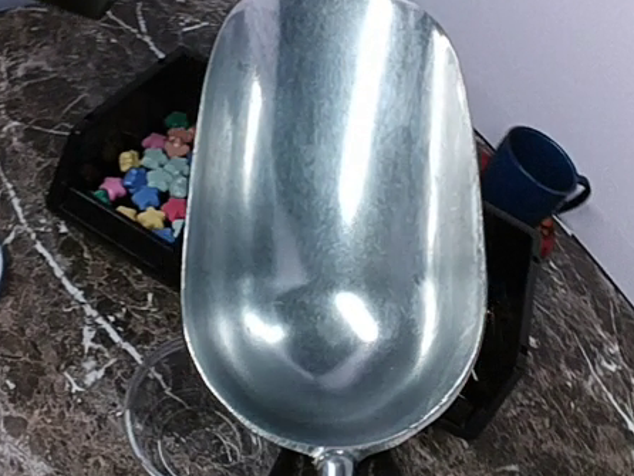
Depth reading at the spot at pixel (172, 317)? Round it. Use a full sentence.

The distance from the camera to the spot at pixel (172, 317) is 0.34 meters.

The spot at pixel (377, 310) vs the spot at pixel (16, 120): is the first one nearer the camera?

Yes.

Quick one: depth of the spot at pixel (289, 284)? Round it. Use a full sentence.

Relative to the camera, the spot at pixel (289, 284) sits at a depth of 0.11 meters.

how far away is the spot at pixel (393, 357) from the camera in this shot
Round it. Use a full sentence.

From the lens, the spot at pixel (393, 357) is about 0.10 meters away.

